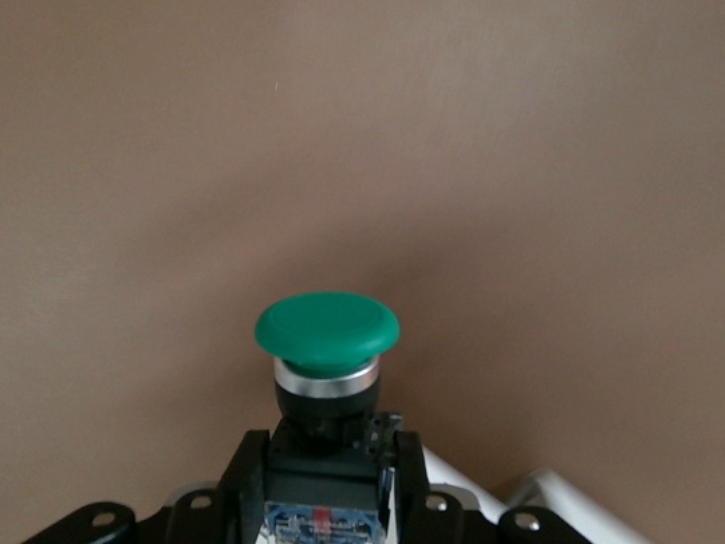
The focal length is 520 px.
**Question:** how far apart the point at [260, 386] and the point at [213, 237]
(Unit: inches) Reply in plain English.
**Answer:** A straight line from the point at [260, 386] to the point at [213, 237] would be 4.6 in long.

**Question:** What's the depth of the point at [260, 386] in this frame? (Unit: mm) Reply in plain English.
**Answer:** Looking through the camera, the point at [260, 386] is about 392 mm away.

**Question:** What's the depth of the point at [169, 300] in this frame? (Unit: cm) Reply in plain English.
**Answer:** The point at [169, 300] is at a depth of 38.6 cm.

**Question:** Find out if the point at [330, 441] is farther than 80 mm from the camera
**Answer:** Yes.

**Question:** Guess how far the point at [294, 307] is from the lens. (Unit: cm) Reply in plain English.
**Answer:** The distance between the lens and the point at [294, 307] is 15.1 cm.

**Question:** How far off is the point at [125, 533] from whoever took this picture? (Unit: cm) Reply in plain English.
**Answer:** The point at [125, 533] is at a depth of 10.8 cm.

